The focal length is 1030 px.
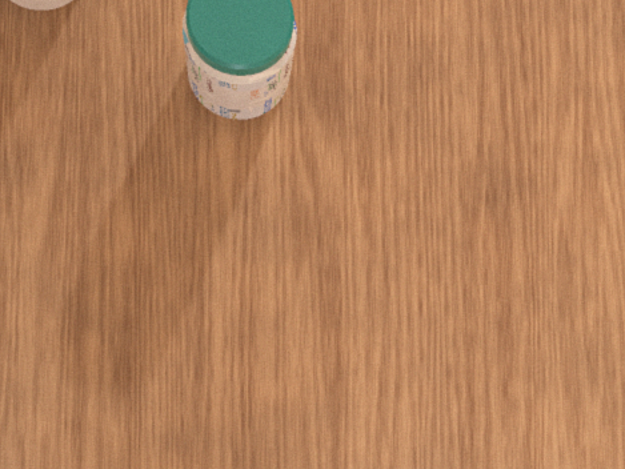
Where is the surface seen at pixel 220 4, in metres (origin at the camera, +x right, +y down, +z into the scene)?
(-0.050, -0.125, 0.567)

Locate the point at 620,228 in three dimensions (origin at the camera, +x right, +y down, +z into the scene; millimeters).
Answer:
(200, -4, 664)

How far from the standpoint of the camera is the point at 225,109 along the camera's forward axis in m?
0.633

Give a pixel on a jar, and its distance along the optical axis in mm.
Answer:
[239,41], 564 mm

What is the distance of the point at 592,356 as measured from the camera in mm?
648

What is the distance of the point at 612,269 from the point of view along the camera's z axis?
2.161ft

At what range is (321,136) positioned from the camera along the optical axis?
2.160 feet

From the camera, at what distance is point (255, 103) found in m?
0.621

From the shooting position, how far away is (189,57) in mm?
587

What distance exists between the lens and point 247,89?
59.2cm

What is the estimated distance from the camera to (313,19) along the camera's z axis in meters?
0.671
